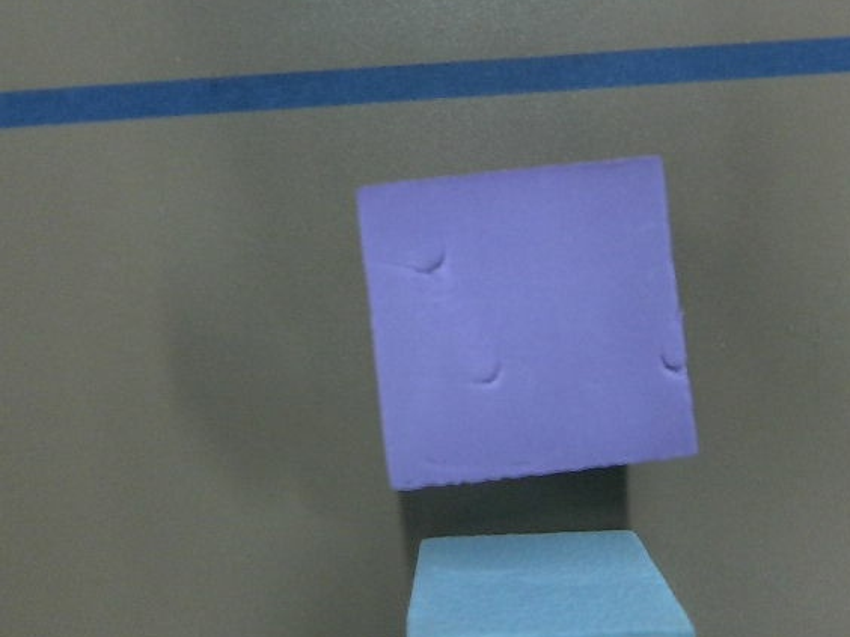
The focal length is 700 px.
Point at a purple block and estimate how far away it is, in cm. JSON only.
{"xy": [531, 356], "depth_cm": 13.7}
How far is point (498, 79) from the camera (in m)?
0.20
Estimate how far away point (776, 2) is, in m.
0.20
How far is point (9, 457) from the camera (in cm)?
19.6
